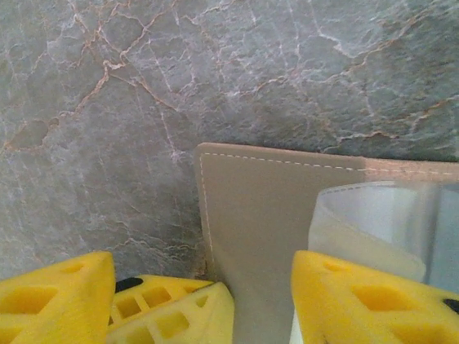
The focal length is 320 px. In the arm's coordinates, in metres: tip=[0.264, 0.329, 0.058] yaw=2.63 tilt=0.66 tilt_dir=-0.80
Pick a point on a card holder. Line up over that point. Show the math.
Card holder: pixel (263, 213)
Going straight down, the gripper lands at: (257, 218)
Gap right in the image ~ 0.002 m
Gap up in the image ~ 0.002 m
Image right, in the arm's axes = (cos(yaw), sin(yaw)) = (cos(2.63), sin(2.63)) = (-0.872, 0.490)
Image up, in the arm's axes = (-sin(yaw), cos(yaw)) = (-0.490, -0.872)
Move = gap right * image right + gap up * image up = 0.002 * (-0.872, 0.490) + 0.002 * (-0.490, -0.872) = (-0.003, -0.001) m
Target = tip + move = (0.264, 0.329) + (-0.003, -0.001) = (0.261, 0.328) m
Length of the move = sqrt((-0.003)**2 + (-0.001)**2) = 0.003 m
Lined up before the move (within 0.02 m)? 0.003 < 0.02, so yes
